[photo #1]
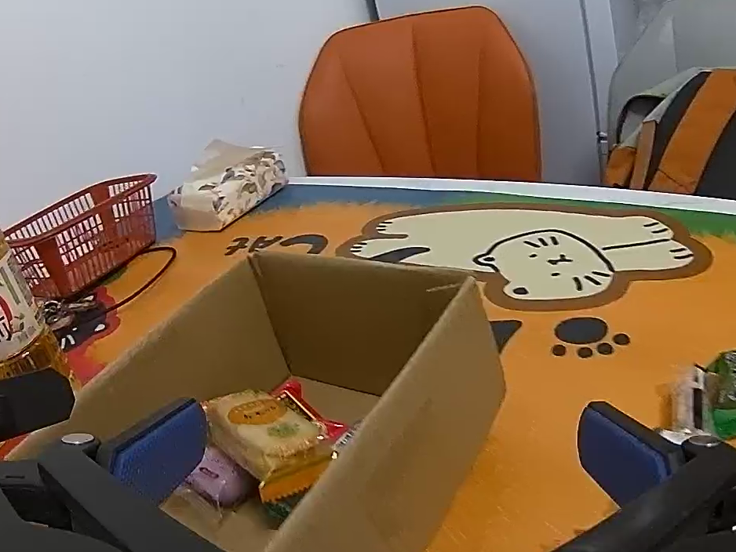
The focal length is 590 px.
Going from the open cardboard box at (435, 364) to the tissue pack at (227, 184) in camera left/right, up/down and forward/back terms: 21.8 centimeters left, 14.0 centimeters up and 45.7 centimeters forward.
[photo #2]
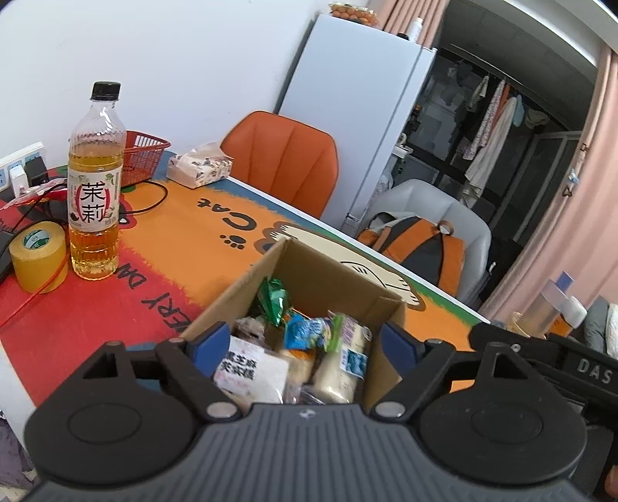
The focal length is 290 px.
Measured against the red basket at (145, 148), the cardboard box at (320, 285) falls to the right in the image.
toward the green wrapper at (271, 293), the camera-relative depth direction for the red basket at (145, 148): closer
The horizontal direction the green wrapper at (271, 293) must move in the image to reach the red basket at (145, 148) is left.
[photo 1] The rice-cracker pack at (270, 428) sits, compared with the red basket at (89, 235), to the right in the photo.
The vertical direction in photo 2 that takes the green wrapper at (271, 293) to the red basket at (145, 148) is up.
